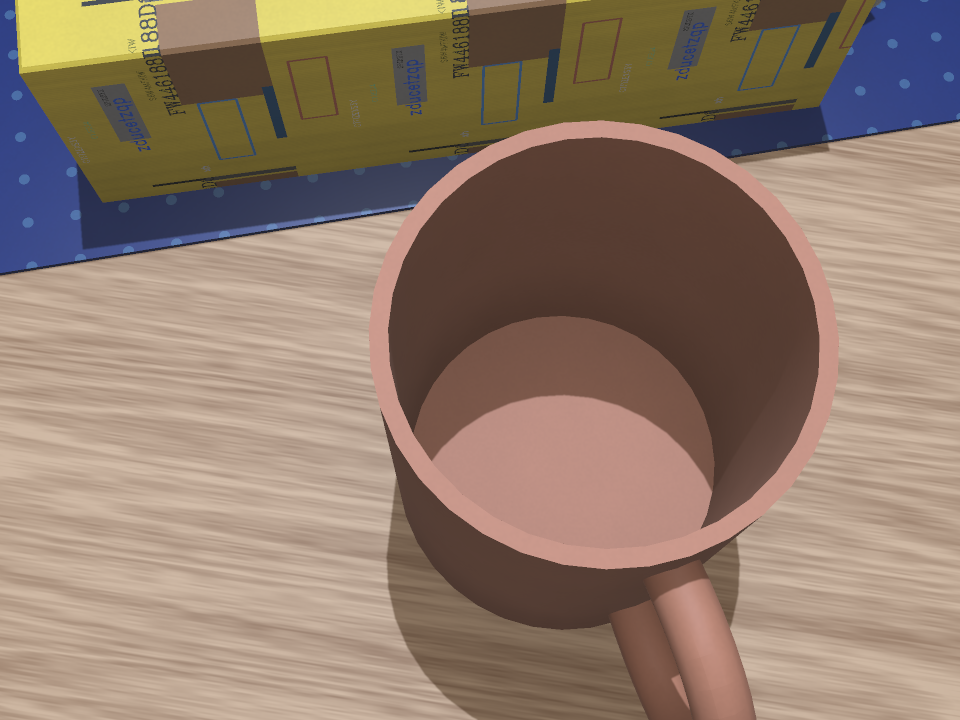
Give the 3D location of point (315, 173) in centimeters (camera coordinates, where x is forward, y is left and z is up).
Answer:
(31.3, 3.9, 4.4)

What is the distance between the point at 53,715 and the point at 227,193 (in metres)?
0.123

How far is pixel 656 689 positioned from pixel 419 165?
0.134 metres

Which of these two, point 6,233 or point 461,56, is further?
point 6,233

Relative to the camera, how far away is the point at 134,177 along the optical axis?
30.0cm

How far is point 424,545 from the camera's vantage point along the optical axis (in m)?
0.274

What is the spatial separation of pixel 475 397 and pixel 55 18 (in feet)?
0.384

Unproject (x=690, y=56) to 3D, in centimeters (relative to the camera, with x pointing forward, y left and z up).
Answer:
(28.6, -4.5, 6.6)

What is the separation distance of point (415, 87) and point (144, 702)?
142mm

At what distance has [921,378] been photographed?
0.302 metres

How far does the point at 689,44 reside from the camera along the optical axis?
28.1 centimetres

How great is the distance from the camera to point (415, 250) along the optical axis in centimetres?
21.4

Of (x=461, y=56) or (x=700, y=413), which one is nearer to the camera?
(x=461, y=56)

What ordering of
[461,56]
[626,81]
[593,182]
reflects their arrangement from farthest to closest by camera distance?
[626,81] → [461,56] → [593,182]

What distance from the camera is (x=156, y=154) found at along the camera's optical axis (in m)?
0.291

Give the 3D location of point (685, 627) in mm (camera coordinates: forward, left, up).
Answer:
(204, -32, -41)

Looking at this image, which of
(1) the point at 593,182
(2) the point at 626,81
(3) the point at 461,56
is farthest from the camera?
(2) the point at 626,81

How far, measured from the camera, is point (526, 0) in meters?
0.257

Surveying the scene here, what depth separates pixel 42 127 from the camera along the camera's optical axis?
1.039 ft

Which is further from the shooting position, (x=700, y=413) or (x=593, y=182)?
(x=700, y=413)

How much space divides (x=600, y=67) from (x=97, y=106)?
0.346 feet

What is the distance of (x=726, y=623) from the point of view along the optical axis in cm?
20.6

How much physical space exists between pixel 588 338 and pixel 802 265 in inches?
3.75
